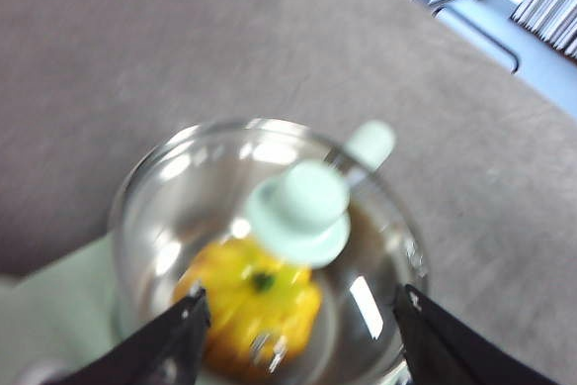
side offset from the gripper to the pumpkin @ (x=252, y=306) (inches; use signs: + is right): -1.1
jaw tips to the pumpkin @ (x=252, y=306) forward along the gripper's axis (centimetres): 9.6
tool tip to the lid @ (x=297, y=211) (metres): 0.069
